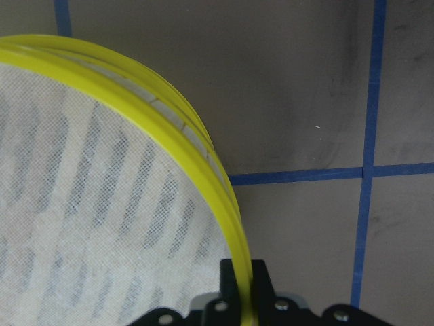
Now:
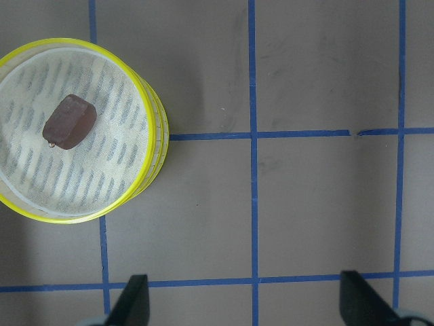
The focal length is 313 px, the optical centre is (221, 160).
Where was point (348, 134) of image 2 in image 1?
out of view
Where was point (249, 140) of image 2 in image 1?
[359, 180]
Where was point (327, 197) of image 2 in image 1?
out of view
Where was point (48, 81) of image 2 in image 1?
out of view
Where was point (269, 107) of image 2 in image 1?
[399, 123]
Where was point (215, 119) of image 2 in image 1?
[302, 146]
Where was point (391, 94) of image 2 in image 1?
out of view
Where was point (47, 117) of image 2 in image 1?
out of view
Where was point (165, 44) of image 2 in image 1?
[212, 0]
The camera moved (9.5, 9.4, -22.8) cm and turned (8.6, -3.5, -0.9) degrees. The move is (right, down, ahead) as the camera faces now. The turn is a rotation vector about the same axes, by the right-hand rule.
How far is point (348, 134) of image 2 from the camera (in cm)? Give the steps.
Match in image 1: out of view, so can't triangulate
Depth by eye ≈ 49.9 cm
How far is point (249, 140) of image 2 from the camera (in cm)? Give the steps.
Match in image 1: (359, 180)
Lens distortion: small
With the camera's turn undone = (359, 180) rotated by (-8.6, 3.5, 0.9) degrees = (385, 232)
Shift in x = 385 − 249 = 136 px
Pixels from centre = 385 − 221 = 164 px
Depth = (focal length × move right − pixels from centre × move ahead) ÷ shift = (313 × 9.5 − 164 × (-22.8)) ÷ 136 = (2973.5 − (-3739.2)) ÷ 136 = 6712.7 ÷ 136 = 49.4 cm
